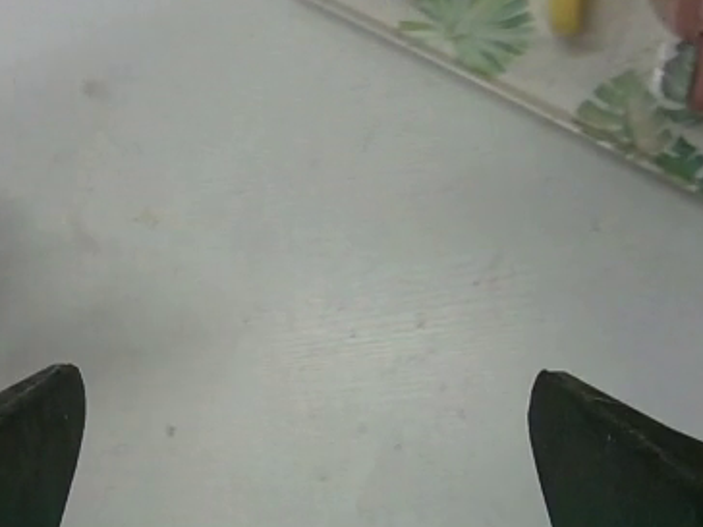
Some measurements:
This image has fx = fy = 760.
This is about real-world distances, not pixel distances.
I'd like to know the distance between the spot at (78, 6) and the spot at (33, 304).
7.8 in
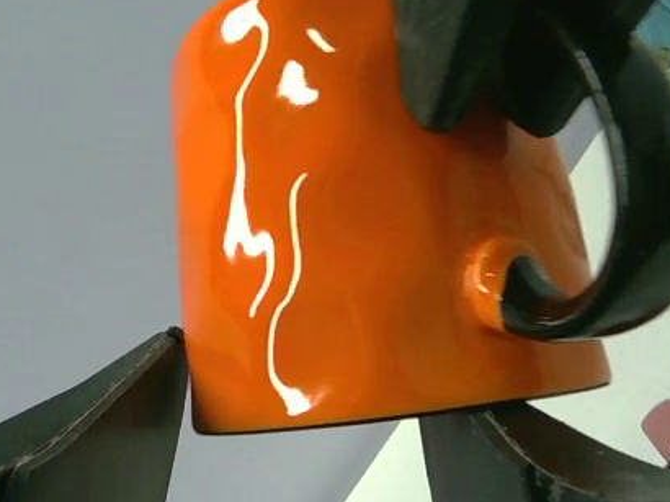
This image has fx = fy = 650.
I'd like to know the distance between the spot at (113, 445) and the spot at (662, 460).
14.9 in
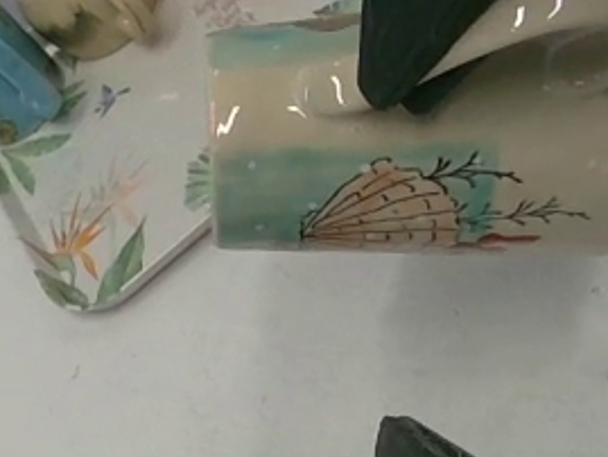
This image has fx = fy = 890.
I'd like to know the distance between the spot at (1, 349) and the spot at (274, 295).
7.9 in
